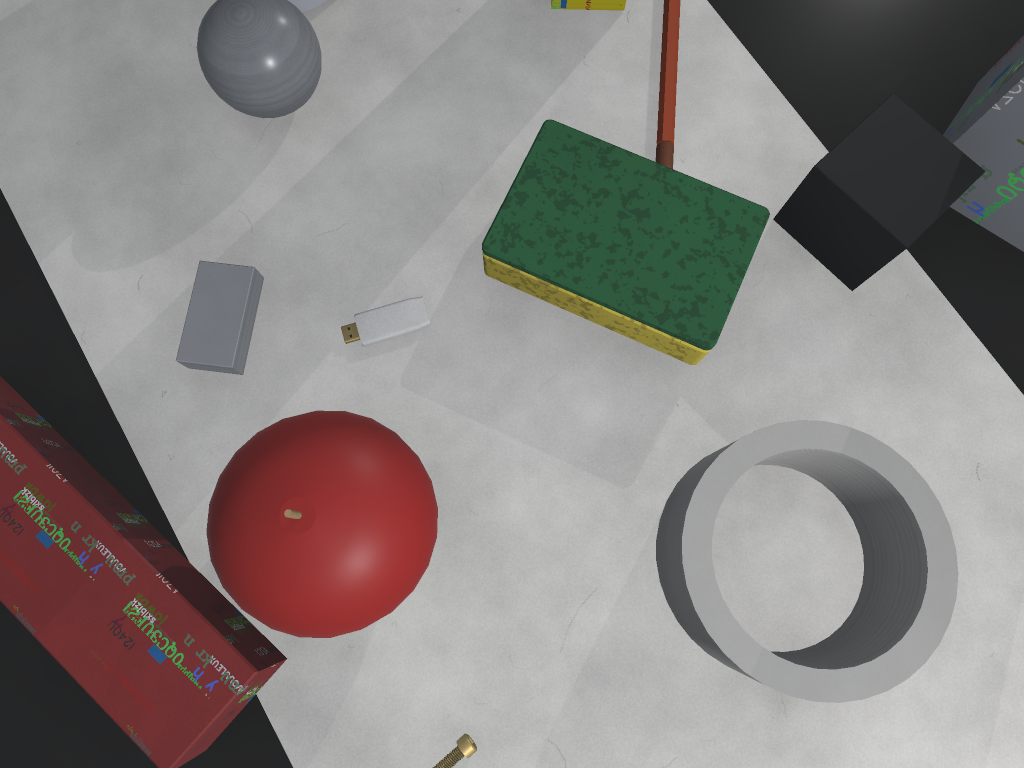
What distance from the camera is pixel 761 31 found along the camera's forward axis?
366 mm

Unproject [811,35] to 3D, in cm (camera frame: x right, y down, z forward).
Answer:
(14.9, -17.4, 36.5)

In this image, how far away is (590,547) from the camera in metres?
0.31

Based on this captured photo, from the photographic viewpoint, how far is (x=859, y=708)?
292mm

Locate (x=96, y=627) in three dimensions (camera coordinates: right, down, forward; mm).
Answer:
(-150, 88, 264)

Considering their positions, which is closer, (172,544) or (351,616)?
(351,616)

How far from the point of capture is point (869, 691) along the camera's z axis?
0.815 ft

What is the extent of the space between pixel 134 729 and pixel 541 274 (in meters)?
0.23

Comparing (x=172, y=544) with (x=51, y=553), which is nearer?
(x=51, y=553)

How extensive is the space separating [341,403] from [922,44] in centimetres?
33.3

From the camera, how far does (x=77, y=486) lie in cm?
28.0

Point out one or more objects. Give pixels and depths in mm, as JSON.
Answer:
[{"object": "ball", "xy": [259, 56], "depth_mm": 307}, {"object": "sponge", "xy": [623, 241], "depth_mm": 305}]

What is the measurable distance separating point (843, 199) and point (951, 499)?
135mm

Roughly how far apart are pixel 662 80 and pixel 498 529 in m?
0.23

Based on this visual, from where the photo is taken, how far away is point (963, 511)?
0.31 m

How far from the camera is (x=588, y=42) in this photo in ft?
1.19

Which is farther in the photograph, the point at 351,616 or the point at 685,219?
the point at 685,219

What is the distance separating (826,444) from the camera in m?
0.27
